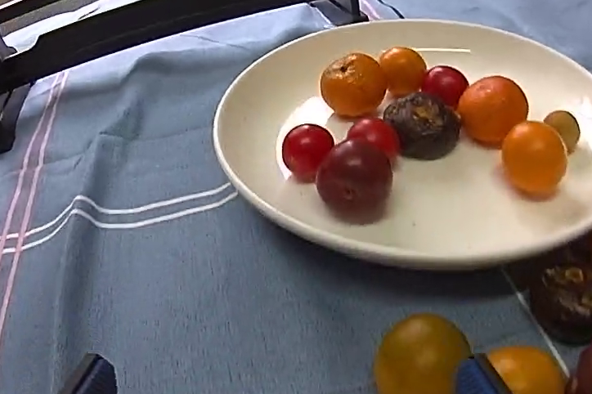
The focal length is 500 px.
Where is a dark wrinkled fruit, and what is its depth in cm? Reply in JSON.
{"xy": [424, 126], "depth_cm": 27.6}
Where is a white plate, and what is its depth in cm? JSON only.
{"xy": [452, 211], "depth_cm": 25.5}
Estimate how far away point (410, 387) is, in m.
0.168
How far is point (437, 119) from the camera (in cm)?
27.7
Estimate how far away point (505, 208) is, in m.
0.251
